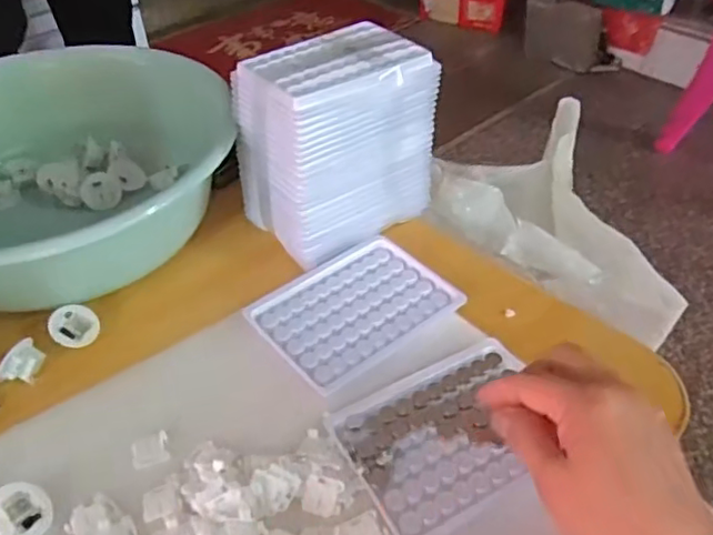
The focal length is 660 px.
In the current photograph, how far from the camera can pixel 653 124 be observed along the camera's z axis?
2212mm

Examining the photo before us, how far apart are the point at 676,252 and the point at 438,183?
1261mm

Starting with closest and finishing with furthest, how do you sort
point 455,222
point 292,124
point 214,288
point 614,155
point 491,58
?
1. point 292,124
2. point 214,288
3. point 455,222
4. point 614,155
5. point 491,58

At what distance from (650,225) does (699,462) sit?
0.733m

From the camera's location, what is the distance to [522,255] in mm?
615

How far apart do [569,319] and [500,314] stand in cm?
4.8

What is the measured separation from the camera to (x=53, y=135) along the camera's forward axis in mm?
605

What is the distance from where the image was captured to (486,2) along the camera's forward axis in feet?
8.183

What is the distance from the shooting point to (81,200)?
579 millimetres

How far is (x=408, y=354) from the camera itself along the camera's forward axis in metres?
0.442

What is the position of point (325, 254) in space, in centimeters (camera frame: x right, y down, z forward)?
(-2.4, -1.0, 51.8)

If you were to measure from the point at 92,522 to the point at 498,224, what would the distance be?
431 mm

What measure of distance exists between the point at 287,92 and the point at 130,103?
23.3 centimetres

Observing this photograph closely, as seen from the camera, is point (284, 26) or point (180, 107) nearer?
point (180, 107)

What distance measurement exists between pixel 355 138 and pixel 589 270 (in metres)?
0.252

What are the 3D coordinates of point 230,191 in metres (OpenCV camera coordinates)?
(-0.109, -0.066, 0.576)

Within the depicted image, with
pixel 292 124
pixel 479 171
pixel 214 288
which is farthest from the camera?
pixel 479 171

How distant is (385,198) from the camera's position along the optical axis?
543 mm

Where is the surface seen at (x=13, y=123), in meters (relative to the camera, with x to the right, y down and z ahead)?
(-0.299, -0.126, 0.579)

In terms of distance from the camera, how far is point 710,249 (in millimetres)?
1665

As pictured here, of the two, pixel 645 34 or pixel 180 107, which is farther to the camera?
pixel 645 34

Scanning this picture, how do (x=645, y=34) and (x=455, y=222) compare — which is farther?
(x=645, y=34)

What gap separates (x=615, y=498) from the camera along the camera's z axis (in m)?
0.284
